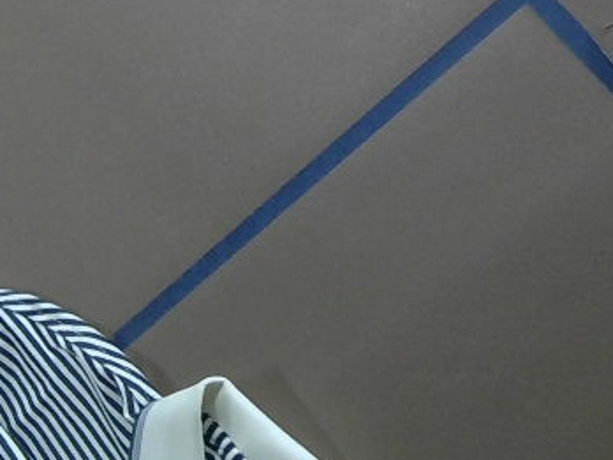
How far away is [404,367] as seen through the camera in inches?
14.00

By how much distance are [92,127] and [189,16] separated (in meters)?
0.077

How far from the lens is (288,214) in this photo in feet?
1.256

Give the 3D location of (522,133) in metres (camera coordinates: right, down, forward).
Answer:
(0.092, -0.042, 0.350)

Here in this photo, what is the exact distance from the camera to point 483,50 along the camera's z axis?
1.182 ft

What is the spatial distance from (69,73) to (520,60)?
0.236 metres

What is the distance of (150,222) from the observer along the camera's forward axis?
40.8cm

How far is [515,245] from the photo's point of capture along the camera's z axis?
0.346 metres

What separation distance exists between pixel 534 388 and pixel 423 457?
55 mm

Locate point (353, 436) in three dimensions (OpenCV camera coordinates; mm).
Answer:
(20, 91, 360)

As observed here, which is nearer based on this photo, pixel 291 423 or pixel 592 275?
pixel 592 275

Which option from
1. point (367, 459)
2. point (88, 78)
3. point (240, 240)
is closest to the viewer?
point (367, 459)

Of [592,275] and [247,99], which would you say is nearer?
[592,275]

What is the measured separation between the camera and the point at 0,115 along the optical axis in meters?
0.449

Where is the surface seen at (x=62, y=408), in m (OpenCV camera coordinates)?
(-0.121, 0.088, 0.403)

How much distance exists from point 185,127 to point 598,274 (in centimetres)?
20.6

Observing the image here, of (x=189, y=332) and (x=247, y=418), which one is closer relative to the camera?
(x=247, y=418)

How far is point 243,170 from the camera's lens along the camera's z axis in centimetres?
39.4

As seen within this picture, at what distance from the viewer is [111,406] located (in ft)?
1.291

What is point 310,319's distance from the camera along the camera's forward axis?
1.223ft

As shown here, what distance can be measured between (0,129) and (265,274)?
0.591 ft

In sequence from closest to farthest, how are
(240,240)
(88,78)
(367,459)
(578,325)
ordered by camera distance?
(578,325)
(367,459)
(240,240)
(88,78)

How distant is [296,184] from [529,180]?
0.346 feet
